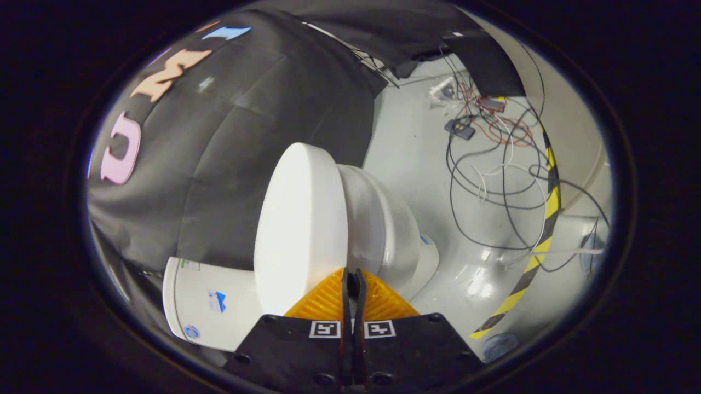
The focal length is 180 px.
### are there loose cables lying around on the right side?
yes, several

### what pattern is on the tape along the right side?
black and yellow diagonal stripes

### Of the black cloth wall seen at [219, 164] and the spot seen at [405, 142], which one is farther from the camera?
spot seen at [405, 142]

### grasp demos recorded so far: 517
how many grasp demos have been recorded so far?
517 demos

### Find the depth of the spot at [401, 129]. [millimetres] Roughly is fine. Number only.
763

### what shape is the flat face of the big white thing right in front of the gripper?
round, disc-like

